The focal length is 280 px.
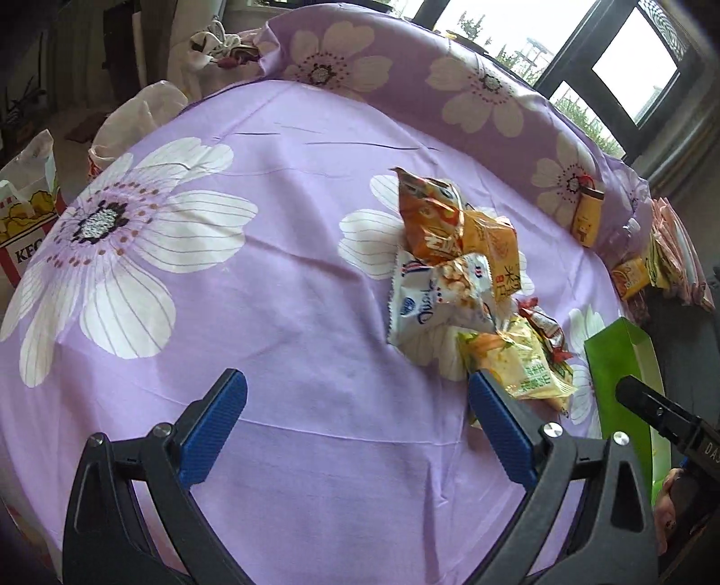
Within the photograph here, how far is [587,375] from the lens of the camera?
25.3 centimetres

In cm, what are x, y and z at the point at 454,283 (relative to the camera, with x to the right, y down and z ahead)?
(6.2, -0.8, 17.5)

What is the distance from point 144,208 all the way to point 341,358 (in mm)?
186

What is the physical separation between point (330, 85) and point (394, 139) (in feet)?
0.733

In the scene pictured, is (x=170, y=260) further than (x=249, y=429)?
Yes

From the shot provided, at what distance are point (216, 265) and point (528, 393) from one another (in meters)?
0.230

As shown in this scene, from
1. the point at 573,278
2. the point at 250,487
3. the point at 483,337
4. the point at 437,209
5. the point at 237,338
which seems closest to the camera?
the point at 250,487

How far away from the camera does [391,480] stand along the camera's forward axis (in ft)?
0.439

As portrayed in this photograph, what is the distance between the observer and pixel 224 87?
346mm

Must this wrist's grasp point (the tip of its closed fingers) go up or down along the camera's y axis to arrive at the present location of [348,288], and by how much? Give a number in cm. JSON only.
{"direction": "up", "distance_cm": 4.0}

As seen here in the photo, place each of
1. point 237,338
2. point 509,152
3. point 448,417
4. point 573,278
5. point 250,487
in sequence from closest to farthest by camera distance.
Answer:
point 250,487 < point 237,338 < point 448,417 < point 573,278 < point 509,152

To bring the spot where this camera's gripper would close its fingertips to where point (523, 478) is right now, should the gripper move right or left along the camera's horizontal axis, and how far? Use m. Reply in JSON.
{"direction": "right", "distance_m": 0.047}

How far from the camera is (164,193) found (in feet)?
0.553

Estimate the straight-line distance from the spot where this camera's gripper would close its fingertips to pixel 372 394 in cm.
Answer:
4.0

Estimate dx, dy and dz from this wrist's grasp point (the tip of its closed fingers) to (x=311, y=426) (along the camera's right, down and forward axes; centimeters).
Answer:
(-2.7, 3.7, 0.7)

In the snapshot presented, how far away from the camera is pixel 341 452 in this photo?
0.442ft

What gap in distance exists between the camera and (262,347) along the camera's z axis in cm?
15.0

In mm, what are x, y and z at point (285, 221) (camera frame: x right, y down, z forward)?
(-57, -56, 201)

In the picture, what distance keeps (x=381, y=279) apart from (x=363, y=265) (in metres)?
0.017

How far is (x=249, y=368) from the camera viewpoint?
0.463ft

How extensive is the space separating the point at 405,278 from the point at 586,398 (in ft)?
0.907

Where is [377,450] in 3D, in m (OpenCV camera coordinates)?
(0.010, 0.090, 0.142)

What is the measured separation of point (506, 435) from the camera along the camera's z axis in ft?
0.238

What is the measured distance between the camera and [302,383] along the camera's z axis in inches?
5.84

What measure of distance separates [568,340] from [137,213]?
17.98 inches

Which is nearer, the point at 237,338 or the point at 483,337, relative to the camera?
the point at 237,338
